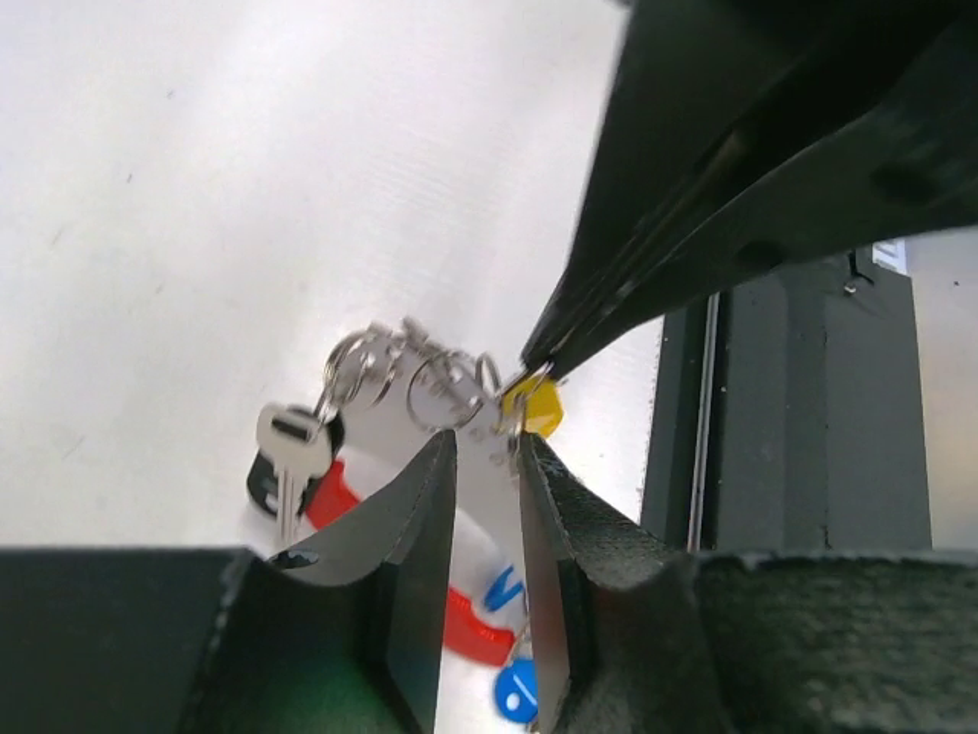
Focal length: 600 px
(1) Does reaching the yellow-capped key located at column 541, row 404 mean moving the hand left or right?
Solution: Right
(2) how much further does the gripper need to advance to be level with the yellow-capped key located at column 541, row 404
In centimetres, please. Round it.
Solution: 2 cm
